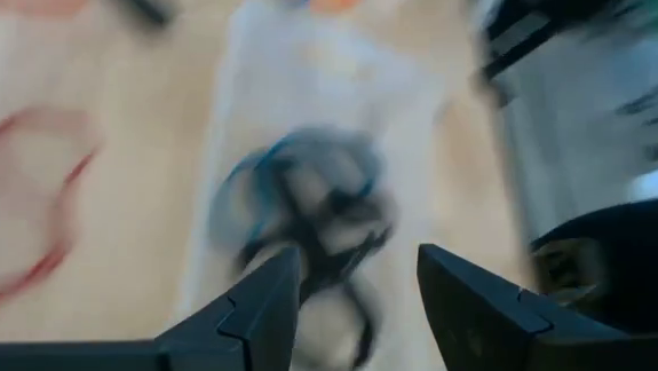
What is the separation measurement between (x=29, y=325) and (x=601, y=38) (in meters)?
4.105

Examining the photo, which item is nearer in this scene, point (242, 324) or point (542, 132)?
point (242, 324)

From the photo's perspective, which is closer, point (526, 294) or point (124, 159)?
point (526, 294)

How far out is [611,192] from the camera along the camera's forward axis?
2387mm

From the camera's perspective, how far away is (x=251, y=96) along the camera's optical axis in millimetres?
269

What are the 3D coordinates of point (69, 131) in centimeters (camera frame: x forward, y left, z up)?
(20.2, 14.5, 3.0)

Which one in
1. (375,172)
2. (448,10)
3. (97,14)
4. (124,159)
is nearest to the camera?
(124,159)

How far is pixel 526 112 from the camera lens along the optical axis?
2227 mm

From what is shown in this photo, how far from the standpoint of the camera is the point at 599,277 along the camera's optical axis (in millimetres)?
315

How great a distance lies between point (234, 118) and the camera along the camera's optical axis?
25.6 cm

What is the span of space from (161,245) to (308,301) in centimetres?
9.5

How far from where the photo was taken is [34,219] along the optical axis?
7.12 inches

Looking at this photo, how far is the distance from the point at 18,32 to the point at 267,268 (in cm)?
22.8

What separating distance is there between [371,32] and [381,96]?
73mm

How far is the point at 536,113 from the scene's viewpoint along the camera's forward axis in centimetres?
227.3

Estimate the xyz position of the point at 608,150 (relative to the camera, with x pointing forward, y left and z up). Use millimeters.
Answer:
(2570, -1924, 240)

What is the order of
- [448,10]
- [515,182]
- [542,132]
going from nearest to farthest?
1. [515,182]
2. [448,10]
3. [542,132]

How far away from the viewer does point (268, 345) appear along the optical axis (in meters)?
0.069

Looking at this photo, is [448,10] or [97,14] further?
[448,10]

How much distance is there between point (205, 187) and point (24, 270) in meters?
0.098

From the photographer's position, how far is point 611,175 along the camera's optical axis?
2.466m

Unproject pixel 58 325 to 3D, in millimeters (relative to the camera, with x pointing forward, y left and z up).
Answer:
(171, 129, -67)

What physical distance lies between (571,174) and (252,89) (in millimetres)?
2479
